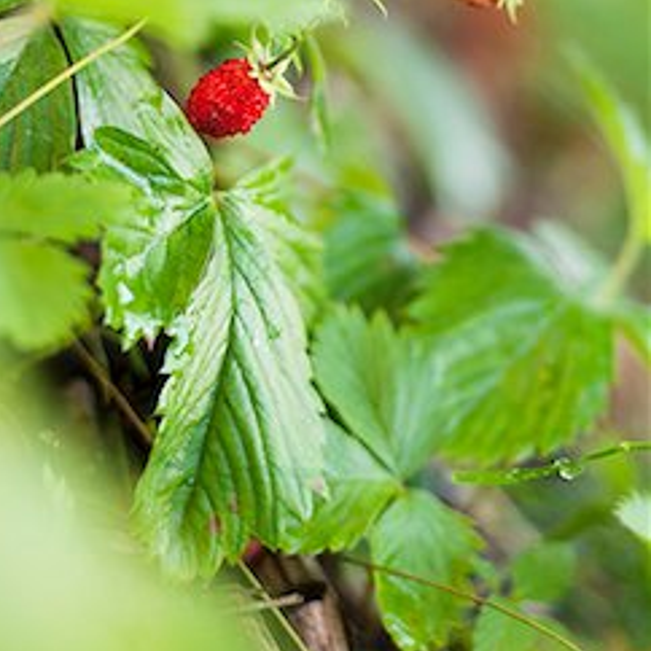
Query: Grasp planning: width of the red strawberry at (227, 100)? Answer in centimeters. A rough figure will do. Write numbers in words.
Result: One centimetre
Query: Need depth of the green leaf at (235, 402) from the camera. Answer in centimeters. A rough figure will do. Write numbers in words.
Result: Thirty centimetres
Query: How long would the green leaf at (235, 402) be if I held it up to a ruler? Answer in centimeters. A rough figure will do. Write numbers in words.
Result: Five centimetres
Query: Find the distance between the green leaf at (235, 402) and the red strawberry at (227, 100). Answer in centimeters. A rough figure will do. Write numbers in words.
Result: Four centimetres
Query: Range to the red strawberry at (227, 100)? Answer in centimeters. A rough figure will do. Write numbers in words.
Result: Twenty-nine centimetres
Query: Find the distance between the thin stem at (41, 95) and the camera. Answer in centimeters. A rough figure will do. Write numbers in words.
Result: Twenty-nine centimetres
